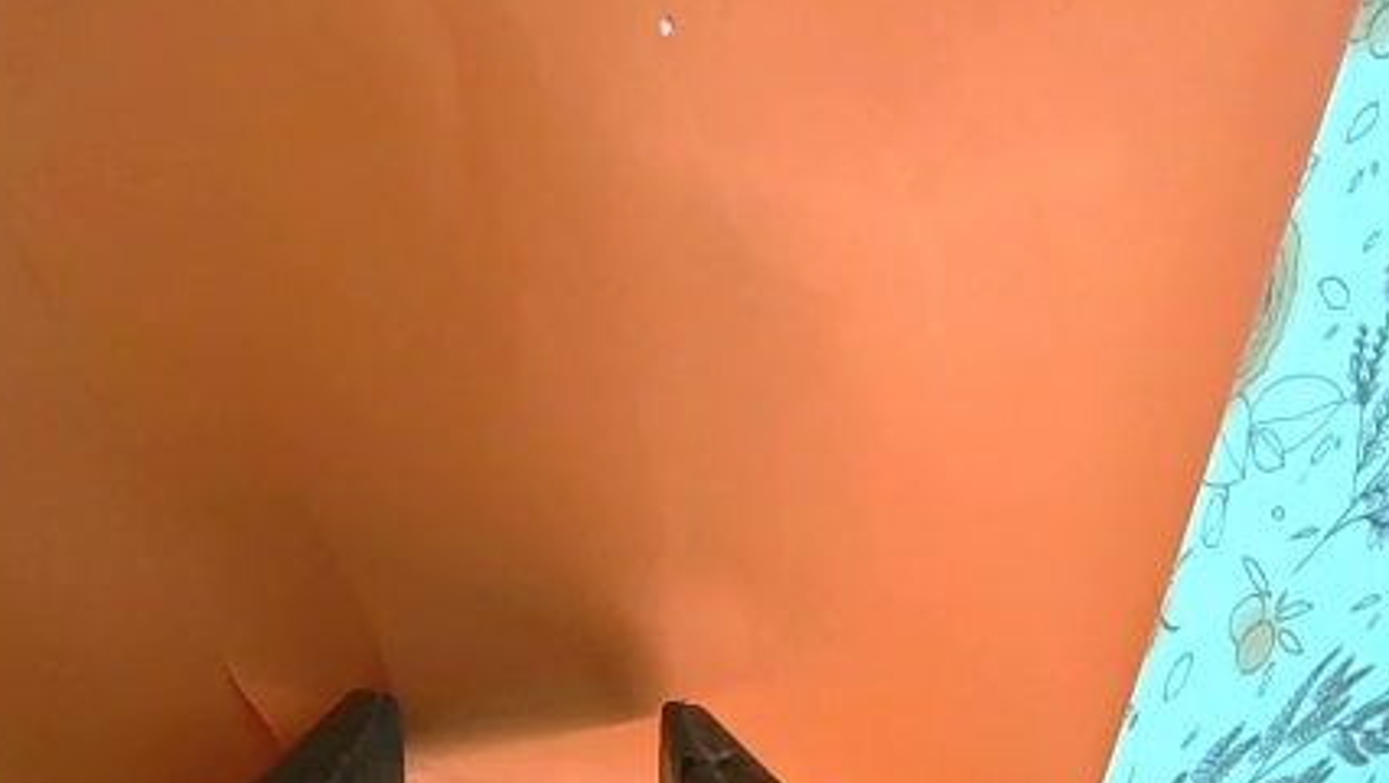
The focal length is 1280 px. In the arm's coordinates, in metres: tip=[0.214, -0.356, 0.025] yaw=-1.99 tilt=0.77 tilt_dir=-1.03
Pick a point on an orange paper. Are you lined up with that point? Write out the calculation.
Orange paper: at (141, 265)
Where the gripper would land if it went straight down: (478, 686)
Gap right in the picture: about -0.038 m
Gap up in the picture: about 0.052 m
Picture right, in the arm's axes = (cos(yaw), sin(yaw)) = (cos(-1.99), sin(-1.99)) = (-0.407, -0.913)
Picture up, in the arm's axes = (-sin(yaw), cos(yaw)) = (0.913, -0.407)
Move = gap right * picture right + gap up * picture up = -0.038 * (-0.407, -0.913) + 0.052 * (0.913, -0.407) = (0.063, 0.014) m
Goal = tip + move = (0.214, -0.356) + (0.063, 0.014) = (0.277, -0.342) m
Length of the move = sqrt(0.063^2 + 0.014^2) = 0.065 m
Lined up (within 0.02 m)? 0.065 >= 0.02, so no
